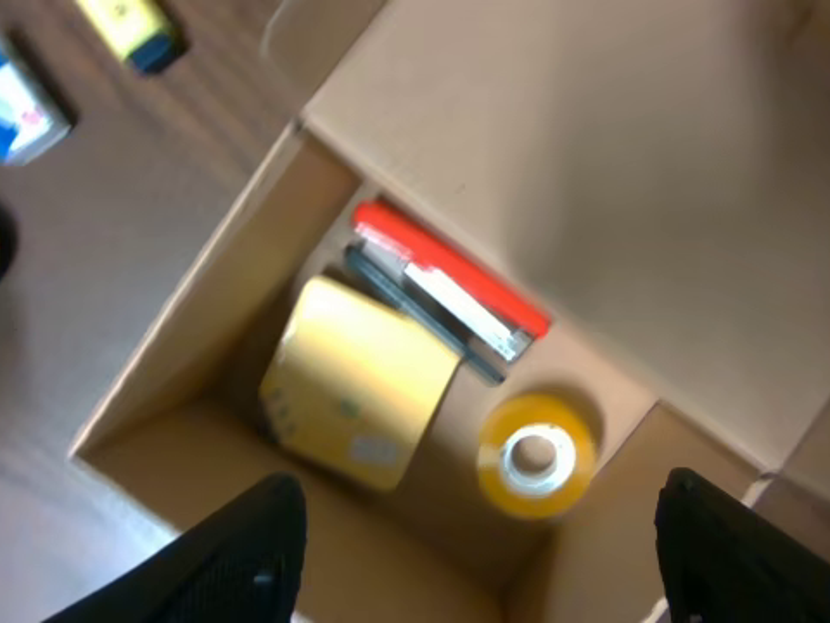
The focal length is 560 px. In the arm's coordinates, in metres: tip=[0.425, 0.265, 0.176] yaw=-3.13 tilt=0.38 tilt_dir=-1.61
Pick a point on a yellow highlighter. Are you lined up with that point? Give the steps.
Yellow highlighter: pixel (142, 28)
Going straight down, the gripper lands at: (468, 364)
Offset right in the image ≈ -0.147 m
Offset up in the image ≈ 0.150 m
Image right, in the arm's axes = (cos(yaw), sin(yaw)) = (cos(-3.13), sin(-3.13)) = (-1.000, -0.012)
Image up, in the arm's axes = (-sin(yaw), cos(yaw)) = (0.012, -1.000)
Move = offset right * image right + offset up * image up = -0.147 * (-1.000, -0.012) + 0.150 * (0.012, -1.000) = (0.149, -0.148) m
Goal = tip + move = (0.425, 0.265) + (0.149, -0.148) = (0.574, 0.117) m
Length of the move = sqrt(0.149^2 + (-0.148)^2) = 0.210 m
Lined up (within 0.02 m)? 0.210 >= 0.02, so no
